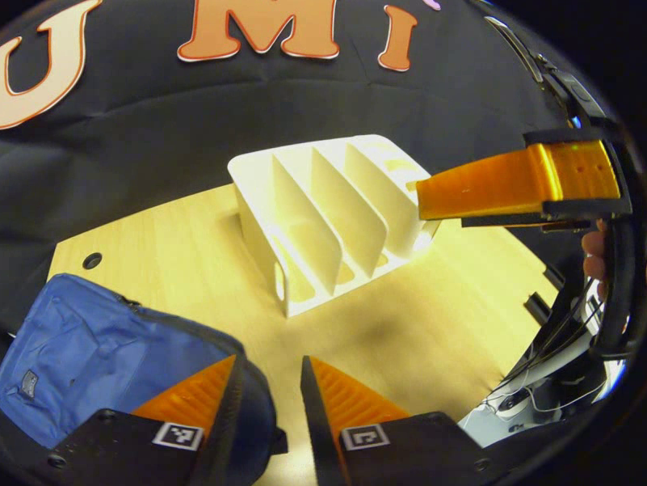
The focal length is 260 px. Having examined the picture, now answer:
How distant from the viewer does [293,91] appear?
477 mm

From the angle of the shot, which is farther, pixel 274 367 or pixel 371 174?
pixel 371 174

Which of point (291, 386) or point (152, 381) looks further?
point (291, 386)

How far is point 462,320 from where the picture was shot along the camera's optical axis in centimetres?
39.6

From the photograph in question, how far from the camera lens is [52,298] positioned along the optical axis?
20.7 cm

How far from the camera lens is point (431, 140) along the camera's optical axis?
896mm

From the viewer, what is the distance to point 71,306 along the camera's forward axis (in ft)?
0.71

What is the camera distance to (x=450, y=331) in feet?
1.24

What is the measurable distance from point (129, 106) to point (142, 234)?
31.9cm

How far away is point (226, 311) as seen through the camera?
36.6 cm

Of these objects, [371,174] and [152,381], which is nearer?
[152,381]

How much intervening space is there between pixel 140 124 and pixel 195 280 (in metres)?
0.36

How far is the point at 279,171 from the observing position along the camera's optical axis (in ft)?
1.37

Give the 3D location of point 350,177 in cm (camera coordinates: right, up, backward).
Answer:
(5.9, 15.2, -51.5)

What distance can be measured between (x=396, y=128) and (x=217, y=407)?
88.1 cm

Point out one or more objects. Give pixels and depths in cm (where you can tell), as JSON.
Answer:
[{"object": "blue schoolbag", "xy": [90, 360], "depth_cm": 18.2}, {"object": "white slotted bookshelf", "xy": [332, 218]}, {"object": "light wooden table", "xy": [421, 340], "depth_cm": 36.2}]

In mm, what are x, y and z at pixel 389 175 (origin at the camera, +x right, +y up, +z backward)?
(119, 131, -422)

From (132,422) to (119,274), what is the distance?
46.8 centimetres
